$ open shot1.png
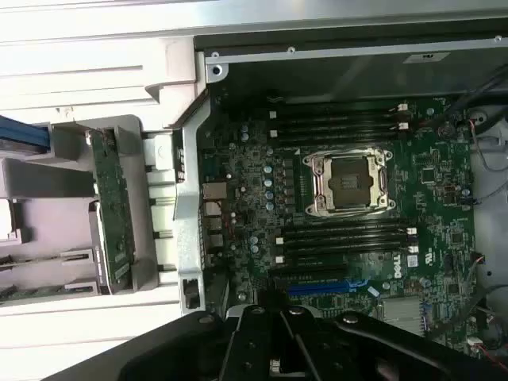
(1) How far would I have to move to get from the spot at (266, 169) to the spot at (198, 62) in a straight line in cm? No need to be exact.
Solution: 16 cm.
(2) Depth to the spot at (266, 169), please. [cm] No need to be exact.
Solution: 35 cm.
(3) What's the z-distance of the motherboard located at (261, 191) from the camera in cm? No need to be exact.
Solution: 35 cm.
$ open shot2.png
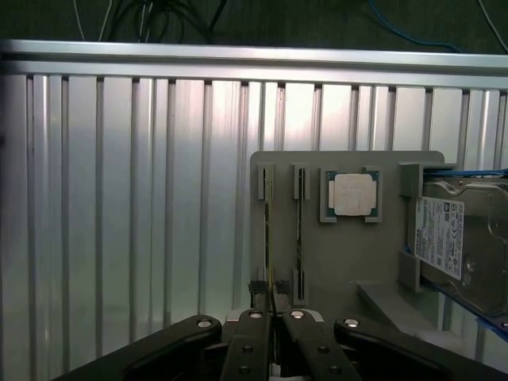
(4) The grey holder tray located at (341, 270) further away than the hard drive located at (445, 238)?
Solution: Yes.
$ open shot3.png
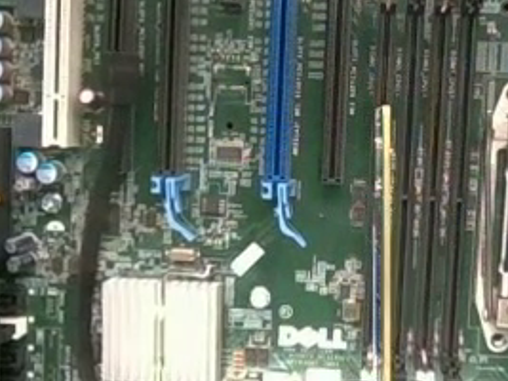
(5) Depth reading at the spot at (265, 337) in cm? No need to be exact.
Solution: 29 cm.
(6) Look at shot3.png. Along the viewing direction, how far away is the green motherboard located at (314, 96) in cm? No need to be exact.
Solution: 28 cm.
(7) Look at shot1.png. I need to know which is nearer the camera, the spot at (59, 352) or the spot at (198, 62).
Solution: The spot at (198, 62).
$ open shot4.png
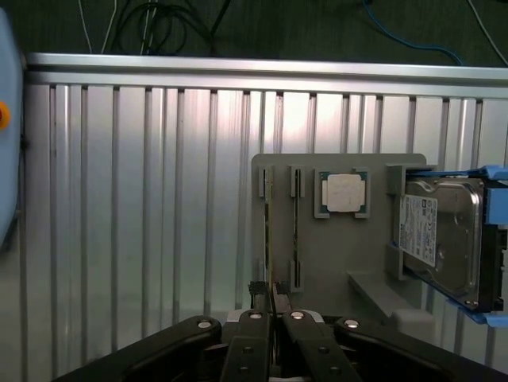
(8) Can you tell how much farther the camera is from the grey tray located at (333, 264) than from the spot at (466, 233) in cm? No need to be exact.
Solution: 14 cm.
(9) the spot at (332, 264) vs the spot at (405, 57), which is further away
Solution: The spot at (405, 57).
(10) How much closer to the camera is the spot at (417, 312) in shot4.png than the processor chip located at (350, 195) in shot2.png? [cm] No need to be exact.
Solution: 7 cm.
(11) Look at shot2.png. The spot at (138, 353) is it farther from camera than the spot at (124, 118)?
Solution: No.
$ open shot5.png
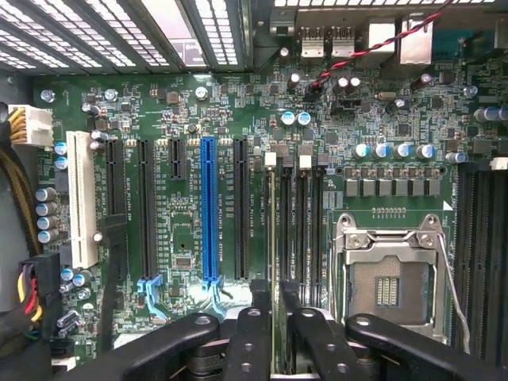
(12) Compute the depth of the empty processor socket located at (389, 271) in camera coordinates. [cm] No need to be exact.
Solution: 20 cm.
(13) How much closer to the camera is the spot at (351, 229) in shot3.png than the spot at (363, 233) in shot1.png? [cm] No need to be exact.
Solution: 7 cm.
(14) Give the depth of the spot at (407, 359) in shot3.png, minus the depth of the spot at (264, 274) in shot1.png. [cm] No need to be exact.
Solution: -7 cm.
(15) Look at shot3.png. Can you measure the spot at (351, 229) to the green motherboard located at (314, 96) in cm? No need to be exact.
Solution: 5 cm.
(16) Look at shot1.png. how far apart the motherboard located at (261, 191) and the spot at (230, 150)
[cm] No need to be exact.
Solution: 6 cm.
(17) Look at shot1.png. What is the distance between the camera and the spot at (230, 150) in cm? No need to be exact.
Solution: 35 cm.
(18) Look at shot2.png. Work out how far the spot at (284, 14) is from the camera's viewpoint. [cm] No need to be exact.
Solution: 118 cm.
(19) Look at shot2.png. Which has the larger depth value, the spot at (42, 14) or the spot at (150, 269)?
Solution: The spot at (42, 14).
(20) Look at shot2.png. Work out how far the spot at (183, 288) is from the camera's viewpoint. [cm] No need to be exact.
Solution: 36 cm.
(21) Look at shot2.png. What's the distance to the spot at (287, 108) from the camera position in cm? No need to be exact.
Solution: 34 cm.
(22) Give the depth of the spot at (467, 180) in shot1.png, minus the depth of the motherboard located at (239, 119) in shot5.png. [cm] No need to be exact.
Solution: 15 cm.
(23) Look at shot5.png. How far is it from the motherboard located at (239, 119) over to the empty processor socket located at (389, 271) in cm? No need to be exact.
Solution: 14 cm.
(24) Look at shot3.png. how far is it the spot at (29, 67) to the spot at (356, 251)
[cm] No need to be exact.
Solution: 14 cm.
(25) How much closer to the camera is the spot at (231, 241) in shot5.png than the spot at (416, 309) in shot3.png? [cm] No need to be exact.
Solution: 7 cm.
